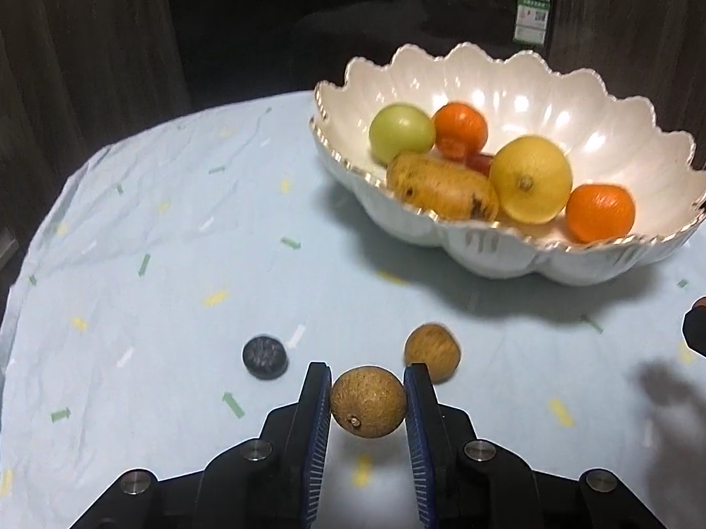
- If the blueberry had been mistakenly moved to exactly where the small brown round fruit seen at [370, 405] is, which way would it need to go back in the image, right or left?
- left
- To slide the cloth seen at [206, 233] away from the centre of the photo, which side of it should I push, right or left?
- right
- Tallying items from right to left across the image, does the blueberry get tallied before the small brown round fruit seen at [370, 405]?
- no
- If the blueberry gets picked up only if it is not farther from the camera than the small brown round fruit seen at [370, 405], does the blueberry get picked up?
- no
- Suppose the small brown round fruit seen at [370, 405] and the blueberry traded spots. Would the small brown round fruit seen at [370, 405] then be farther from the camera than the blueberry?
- yes
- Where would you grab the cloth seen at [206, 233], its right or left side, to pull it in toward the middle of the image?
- right
